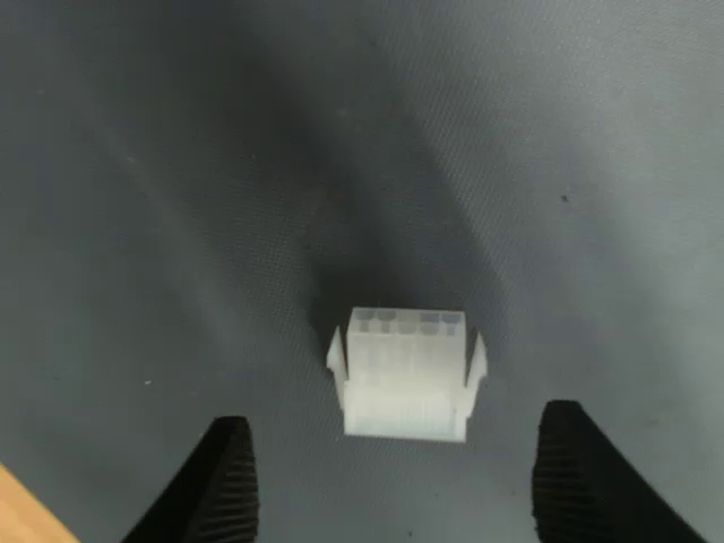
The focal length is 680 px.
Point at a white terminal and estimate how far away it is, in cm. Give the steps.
Position in the image: (403, 384)
Edge pixels: (331, 370), (482, 378)
Span in pixels = sqrt((482 - 331)^2 + (378 - 370)^2) = 151 px
Actual span ≈ 3.0 cm
Distance from the camera = focal length * actual span / span in pixels = 680 * 3.0 / 151 = 13.5 cm
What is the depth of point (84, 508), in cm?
17.5
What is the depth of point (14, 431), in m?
0.165
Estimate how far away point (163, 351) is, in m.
0.150
